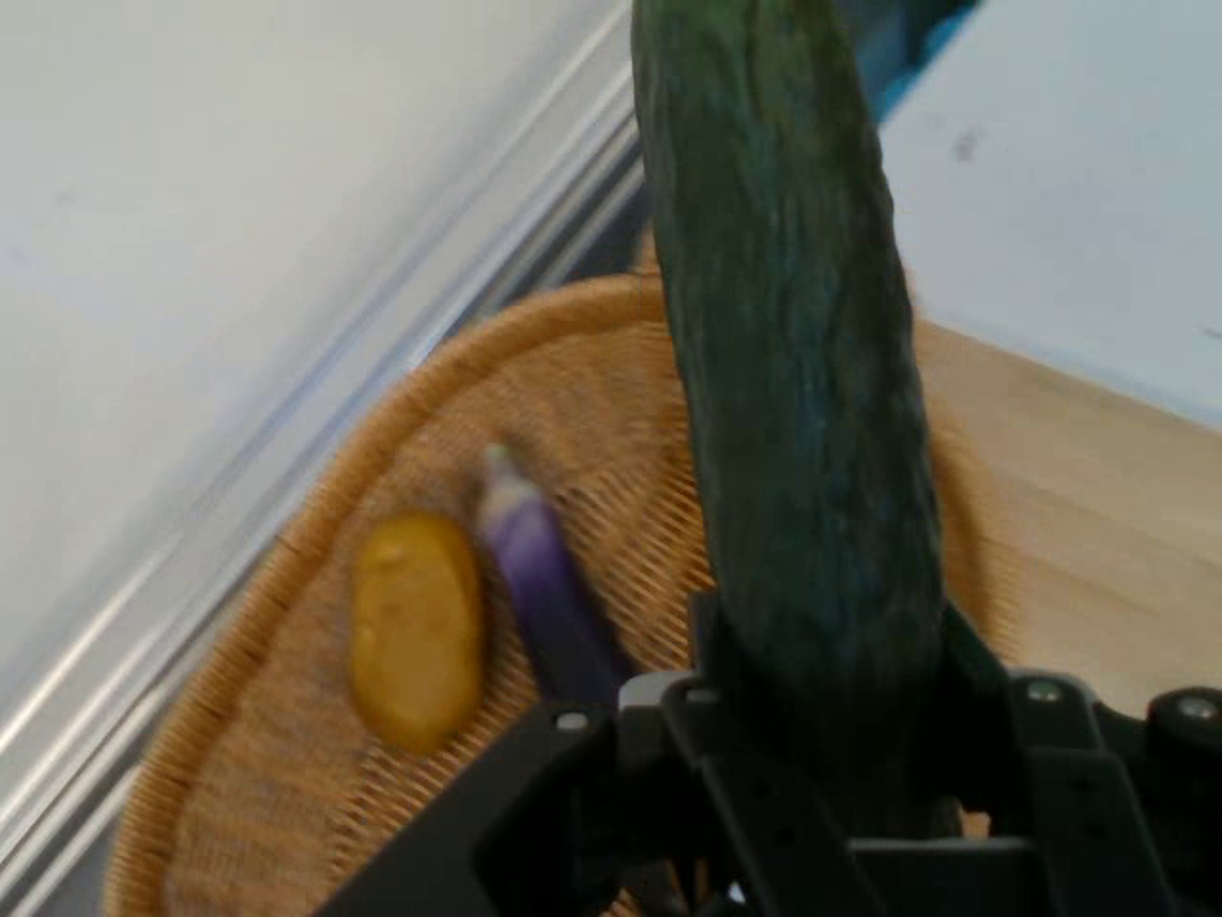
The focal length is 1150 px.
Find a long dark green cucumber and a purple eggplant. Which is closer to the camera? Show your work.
Long dark green cucumber: at (793, 365), depth ≈ 13.9 cm
Purple eggplant: at (545, 595), depth ≈ 44.7 cm
Comparison: 13.9 < 44.7
Closer to the camera: long dark green cucumber
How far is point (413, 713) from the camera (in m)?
0.435
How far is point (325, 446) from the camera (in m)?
0.570
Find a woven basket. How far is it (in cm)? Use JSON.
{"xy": [251, 767], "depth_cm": 45.5}
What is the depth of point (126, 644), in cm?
55.1
